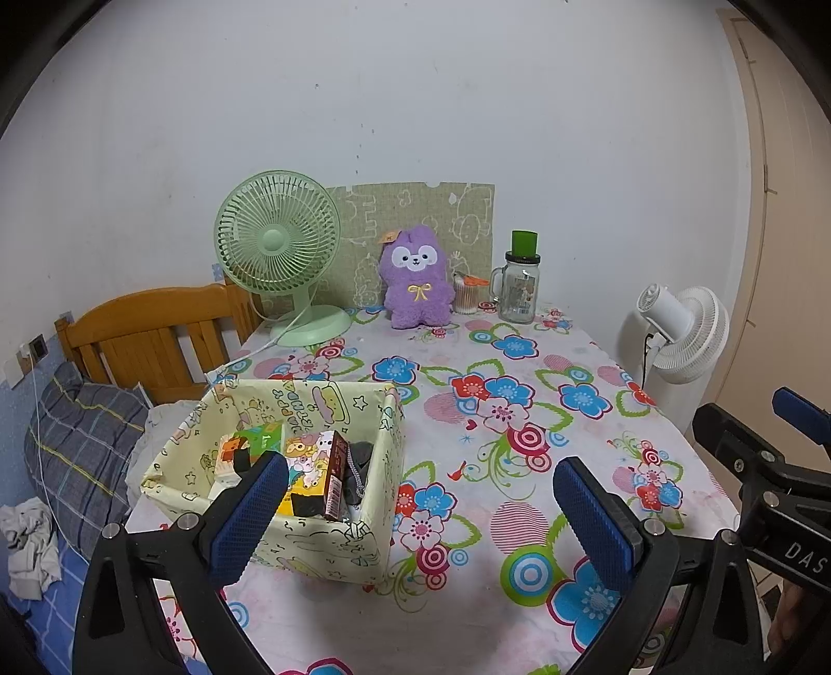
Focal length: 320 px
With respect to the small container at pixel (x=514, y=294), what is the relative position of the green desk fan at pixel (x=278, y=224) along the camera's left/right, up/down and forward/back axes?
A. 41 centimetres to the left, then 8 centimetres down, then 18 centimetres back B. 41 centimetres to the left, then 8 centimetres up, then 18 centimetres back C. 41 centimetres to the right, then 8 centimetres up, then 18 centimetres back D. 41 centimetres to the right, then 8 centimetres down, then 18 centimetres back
B

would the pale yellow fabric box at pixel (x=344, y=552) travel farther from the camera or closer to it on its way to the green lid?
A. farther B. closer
A

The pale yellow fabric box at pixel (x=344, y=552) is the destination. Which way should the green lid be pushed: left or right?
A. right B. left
B

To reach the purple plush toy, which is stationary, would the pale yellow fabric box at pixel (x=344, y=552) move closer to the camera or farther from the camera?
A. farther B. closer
A

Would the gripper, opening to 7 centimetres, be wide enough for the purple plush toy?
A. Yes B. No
B

